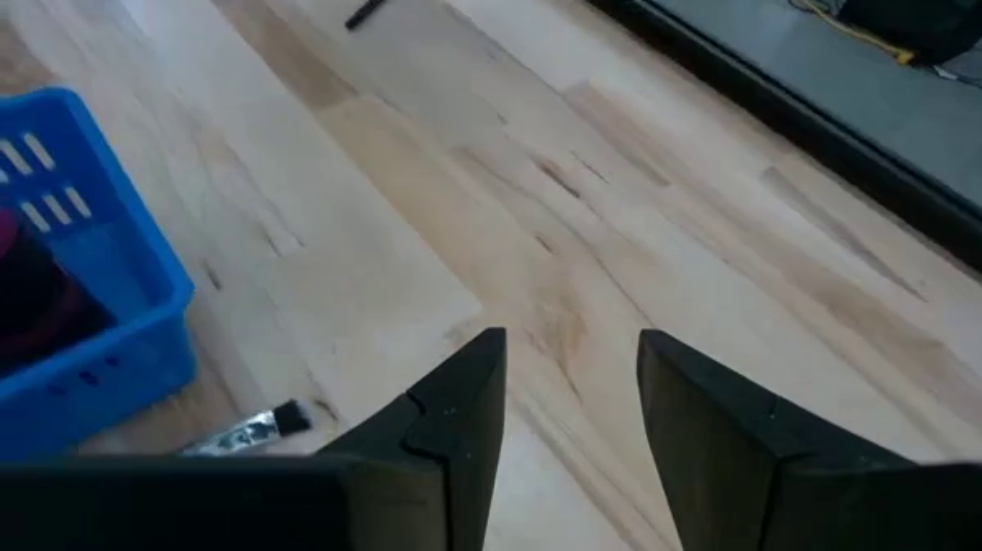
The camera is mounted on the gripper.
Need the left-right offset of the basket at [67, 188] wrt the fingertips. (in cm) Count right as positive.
-18.9
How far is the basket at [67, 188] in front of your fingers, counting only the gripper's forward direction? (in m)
0.107
